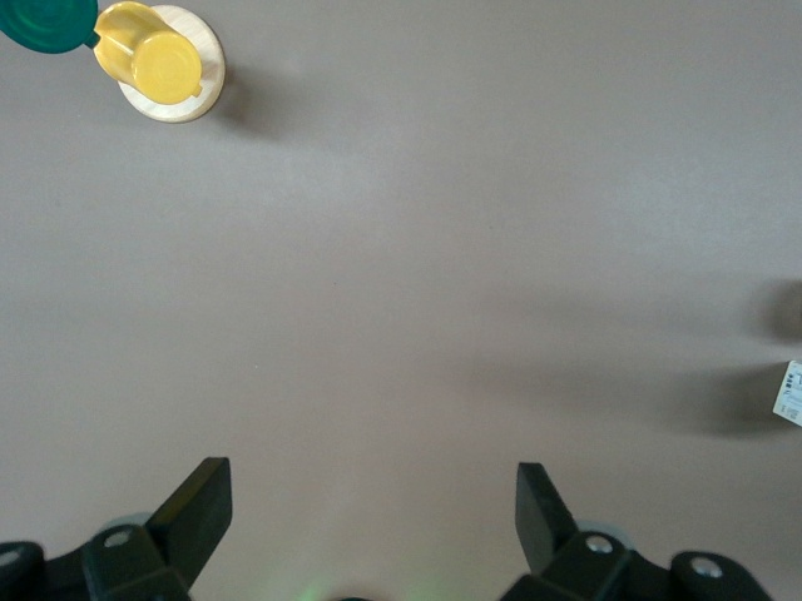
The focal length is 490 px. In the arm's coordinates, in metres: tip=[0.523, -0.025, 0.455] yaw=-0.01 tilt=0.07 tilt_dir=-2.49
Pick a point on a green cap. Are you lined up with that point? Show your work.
Green cap: at (48, 25)
Spot straight below the gripper: (416, 308)
Error right in the image ≈ -0.243 m
Error up in the image ≈ 0.237 m
Image right, in the arm's axes = (cos(yaw), sin(yaw)) = (cos(-0.01), sin(-0.01)) = (1.000, -0.010)
Image up, in the arm's axes = (-sin(yaw), cos(yaw)) = (0.010, 1.000)
Move = error right * image right + error up * image up = -0.243 * (1.000, -0.010) + 0.237 * (0.010, 1.000) = (-0.241, 0.239) m
New position = tip + move = (0.523, -0.025) + (-0.241, 0.239) = (0.282, 0.214) m
Distance to move = sqrt((-0.241)^2 + 0.239^2) = 0.339 m
Lined up (within 0.02 m)? 0.339 >= 0.02, so no
